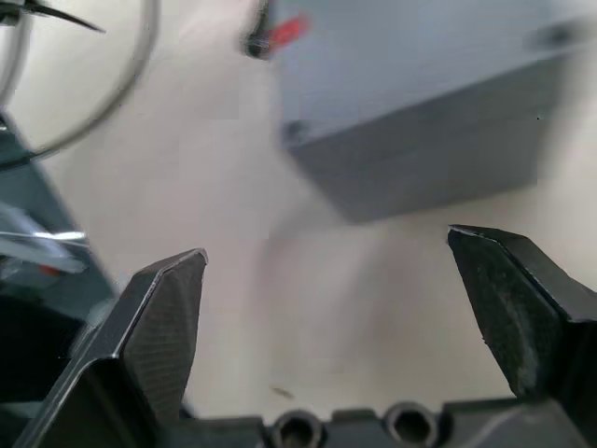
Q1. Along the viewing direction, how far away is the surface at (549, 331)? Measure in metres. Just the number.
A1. 0.062

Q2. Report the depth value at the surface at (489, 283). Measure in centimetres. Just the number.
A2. 8.2

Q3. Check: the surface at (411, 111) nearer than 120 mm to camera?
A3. Yep.

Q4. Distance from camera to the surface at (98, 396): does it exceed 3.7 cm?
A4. Yep.

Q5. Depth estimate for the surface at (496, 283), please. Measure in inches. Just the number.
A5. 3.1

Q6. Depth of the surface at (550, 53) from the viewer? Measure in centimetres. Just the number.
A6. 7.7

